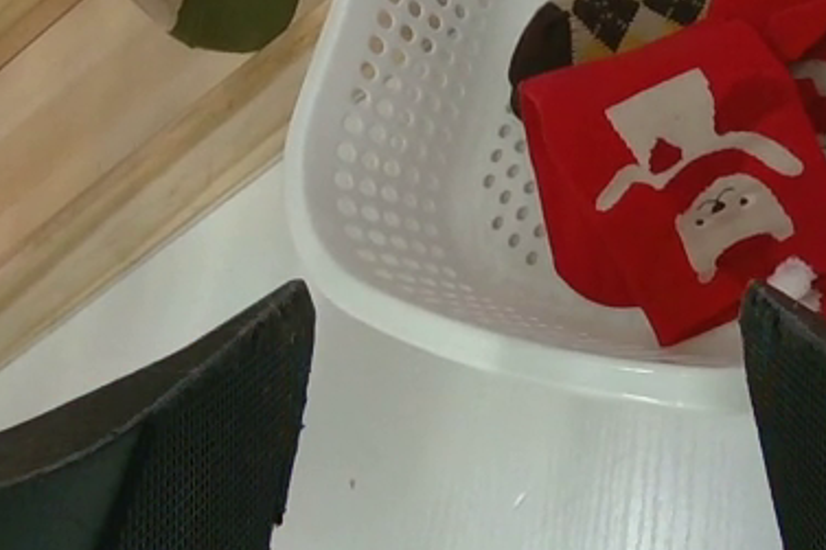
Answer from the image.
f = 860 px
Question: How far should the end effector advance along its axis to be level with the red sock at 686,182? Use centimeters.
Answer: 10.4 cm

Question: Estimate the left/right move needed to align the gripper with the red sock at 686,182. Use centimeters.
Answer: 5.3 cm right

